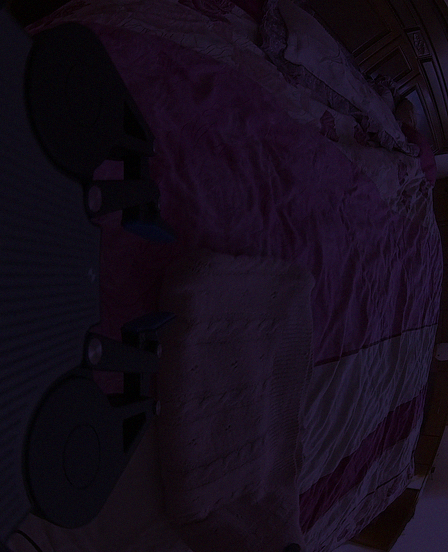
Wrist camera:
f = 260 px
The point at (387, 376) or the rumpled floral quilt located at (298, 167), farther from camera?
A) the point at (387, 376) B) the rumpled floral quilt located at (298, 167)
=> A
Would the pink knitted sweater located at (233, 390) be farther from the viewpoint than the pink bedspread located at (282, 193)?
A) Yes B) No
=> B
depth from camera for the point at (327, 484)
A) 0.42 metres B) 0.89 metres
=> A
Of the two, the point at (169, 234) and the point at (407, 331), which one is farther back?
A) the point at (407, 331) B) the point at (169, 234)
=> A
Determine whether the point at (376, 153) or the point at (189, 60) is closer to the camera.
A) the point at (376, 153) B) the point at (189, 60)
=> B
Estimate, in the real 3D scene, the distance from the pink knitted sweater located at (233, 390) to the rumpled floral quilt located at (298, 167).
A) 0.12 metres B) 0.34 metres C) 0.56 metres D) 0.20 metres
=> B
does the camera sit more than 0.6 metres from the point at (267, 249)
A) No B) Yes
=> A
